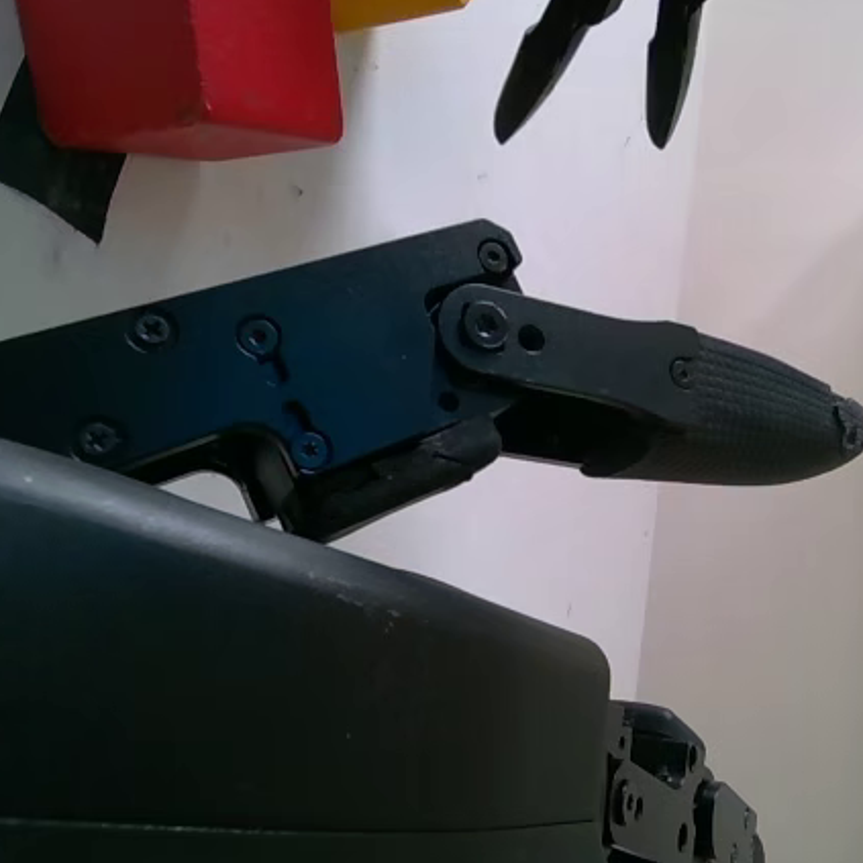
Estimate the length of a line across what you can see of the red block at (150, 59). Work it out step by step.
True size ≈ 6.4 cm
Opposite edges: (29, 59), (335, 59)
Size in pixels = 335 - 29 = 306 px
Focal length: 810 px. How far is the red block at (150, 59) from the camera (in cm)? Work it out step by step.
Distance = focal length * true size / size in pixels = 810 * 6.4 / 306 = 16.9 cm
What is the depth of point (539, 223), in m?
0.404
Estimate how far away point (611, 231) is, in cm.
48.5
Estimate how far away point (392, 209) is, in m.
0.295
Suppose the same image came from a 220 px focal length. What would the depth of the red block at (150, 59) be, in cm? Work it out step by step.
Distance = focal length * true size / size in pixels = 220 * 6.4 / 306 = 4.6 cm
